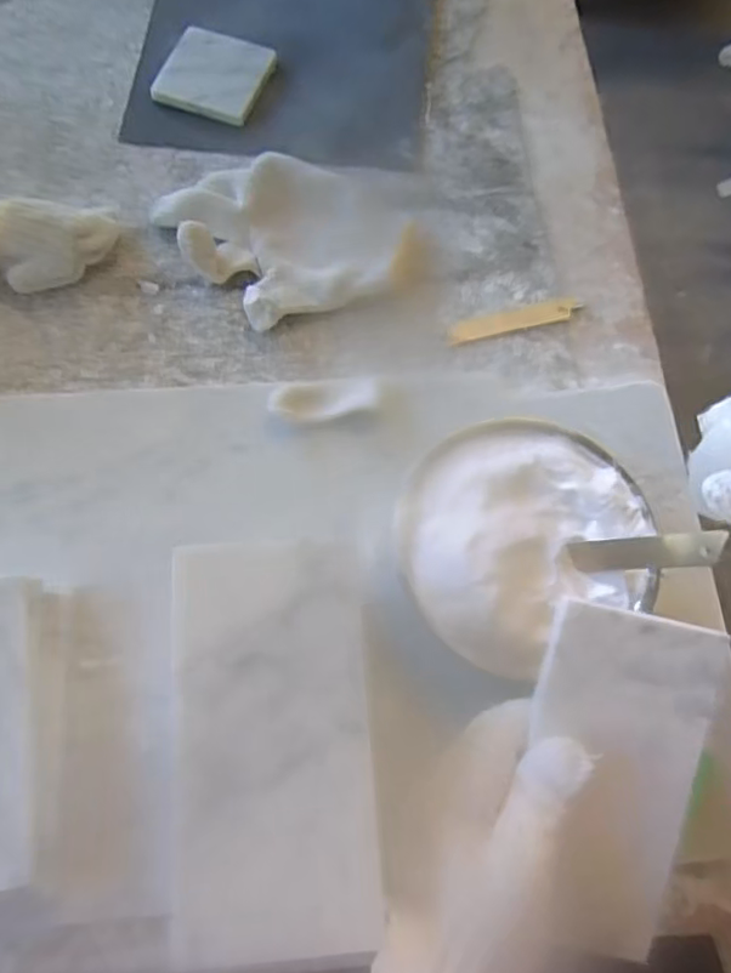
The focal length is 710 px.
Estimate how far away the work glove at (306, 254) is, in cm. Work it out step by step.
Edge pixels: (182, 254), (413, 183)
Actual size: about 16.9 cm
Size in the image = sqrt((413 - 182)^2 + (254 - 183)^2) = 242 px
Distance from the camera = focal length * actual size / size in the image = 710 * 16.9 / 242 = 49.6 cm
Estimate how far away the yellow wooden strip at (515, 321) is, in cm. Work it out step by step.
Edge pixels: (448, 335), (581, 306)
Actual size: about 9.6 cm
Size in the image = sqrt((581 - 448)^2 + (335 - 306)^2) = 136 px
Distance from the camera = focal length * actual size / size in the image = 710 * 9.6 / 136 = 50.1 cm
